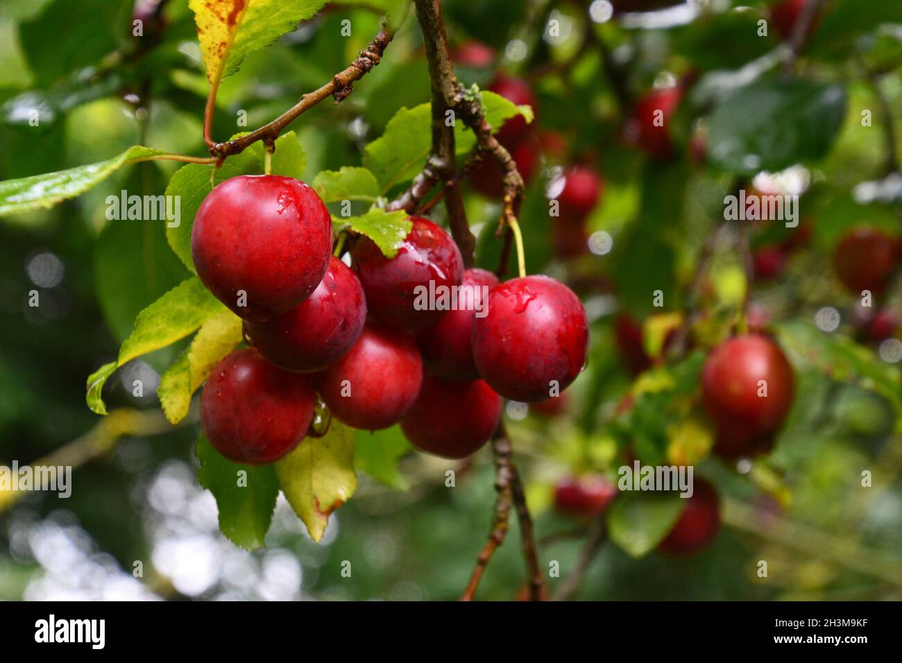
Prompt: I need the width of the plum with water droplet at (261, 243). Use cm. Leave out the unit.
Response: 3.0

Prompt: How long is the cluster of red plum at (367, 329) from one end to the other? Use cm. Leave out the unit.
Response: 8.8

Prompt: Could you tell me whether the yellow leaf at (319, 476) would fit into a gap 4 cm wide?
Response: Yes

Prompt: Guess how far the yellow leaf at (319, 476) is from the lens. Use cm. Leave out the unit.
Response: 29.6

